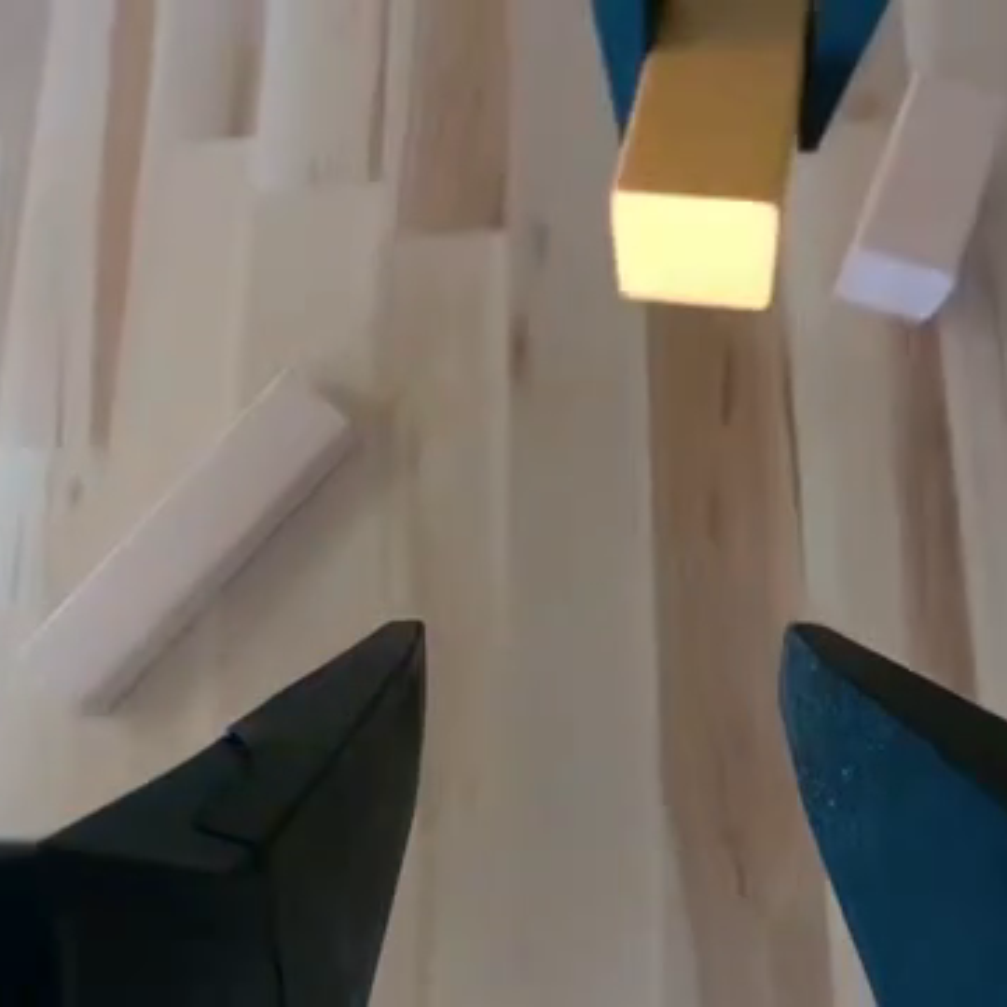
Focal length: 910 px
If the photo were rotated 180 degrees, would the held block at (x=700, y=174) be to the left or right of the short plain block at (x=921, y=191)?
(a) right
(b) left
a

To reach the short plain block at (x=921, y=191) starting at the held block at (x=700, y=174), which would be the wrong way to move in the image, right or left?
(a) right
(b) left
b

